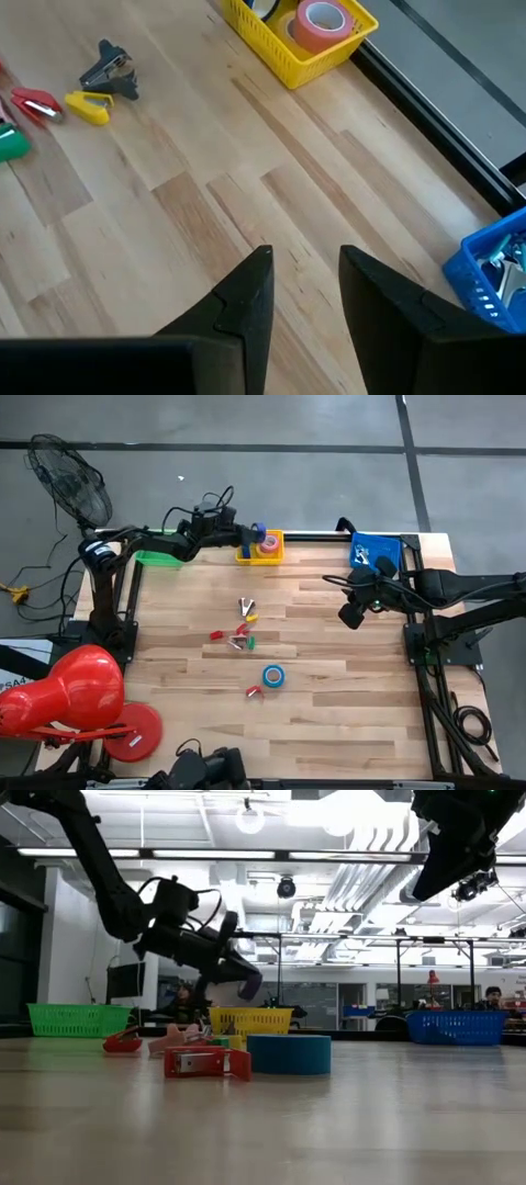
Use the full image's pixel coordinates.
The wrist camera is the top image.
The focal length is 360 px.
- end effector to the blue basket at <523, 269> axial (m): 0.181
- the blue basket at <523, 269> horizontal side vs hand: right
